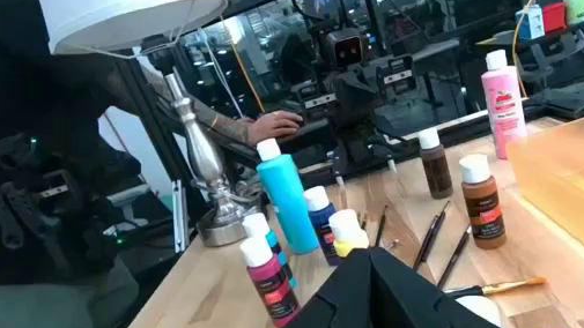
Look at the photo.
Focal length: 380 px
1. In a y-up frame laid over the photo, is the y component of the offset vector from the pink bottle at column 500, row 76 toward the yellow bottle at column 350, row 237 negative or positive?
negative
2. Would the brown bottle at column 480, row 184 appear on the right or left if this photo were shown mirrored?
left
3. Using screen coordinates where y increases downward, is the dy needed to move a cursor from the pink bottle at column 500, row 76 to the yellow bottle at column 350, row 237 positive or negative?
positive
4. If the picture were mirrored vertically, on which side of the brown bottle at column 480, row 184 would the yellow bottle at column 350, row 237 show up, right or left?
left
5. To separate the yellow bottle at column 350, row 237 from the pink bottle at column 500, row 76 by inserting the gripper between them, on which side of the pink bottle at column 500, row 76 does it enter in the image, left or right?
left
